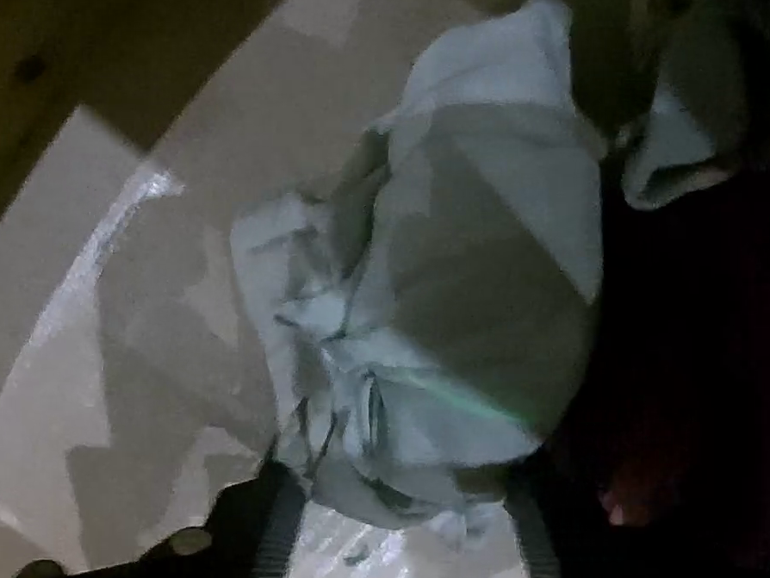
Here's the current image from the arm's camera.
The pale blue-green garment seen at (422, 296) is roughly 0.08 metres across.
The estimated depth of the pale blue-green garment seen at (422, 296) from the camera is 0.11 metres.
